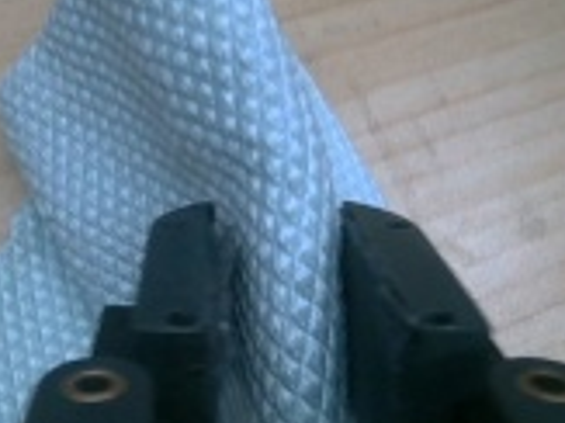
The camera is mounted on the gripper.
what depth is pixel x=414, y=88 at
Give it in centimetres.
Around 16.1 centimetres.
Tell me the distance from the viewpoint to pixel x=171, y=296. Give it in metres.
Around 0.079 metres.
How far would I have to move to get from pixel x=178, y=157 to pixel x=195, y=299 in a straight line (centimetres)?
Around 3.5 centimetres.
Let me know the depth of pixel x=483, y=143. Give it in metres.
Around 0.157 metres.
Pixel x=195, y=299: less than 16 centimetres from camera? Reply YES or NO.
YES.
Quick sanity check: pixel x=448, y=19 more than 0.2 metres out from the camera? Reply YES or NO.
NO.
